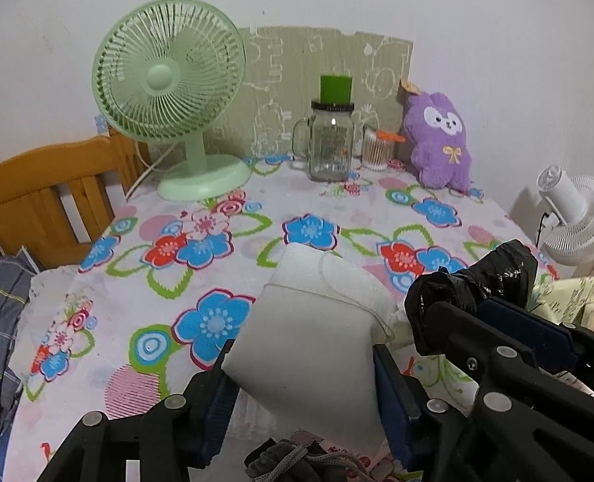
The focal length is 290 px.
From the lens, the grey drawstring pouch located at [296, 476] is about 12.6 centimetres away.
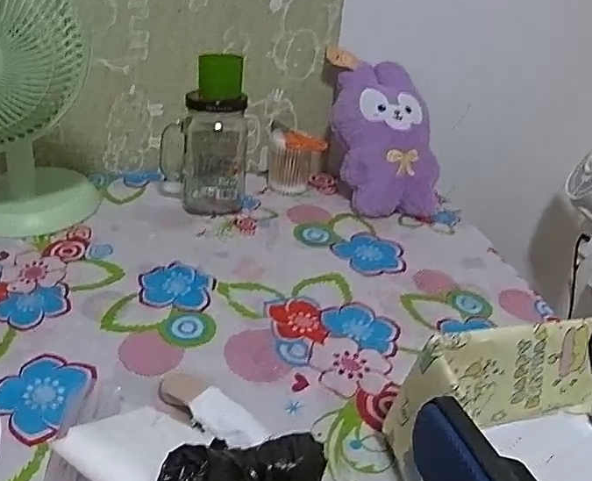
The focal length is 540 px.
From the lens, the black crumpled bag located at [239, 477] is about 25.9 centimetres away.
